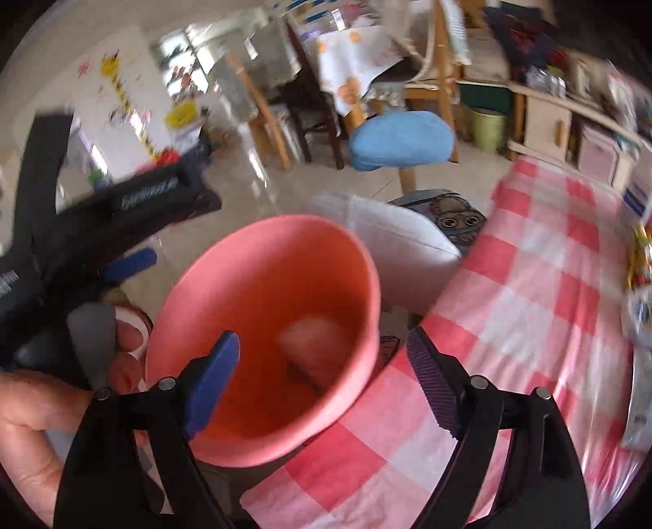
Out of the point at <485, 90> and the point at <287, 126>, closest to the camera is the point at <485, 90>.
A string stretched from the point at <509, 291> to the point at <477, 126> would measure 139.5 cm.
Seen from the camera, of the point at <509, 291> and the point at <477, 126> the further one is the point at <477, 126>.
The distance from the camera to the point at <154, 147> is 221.9 cm.
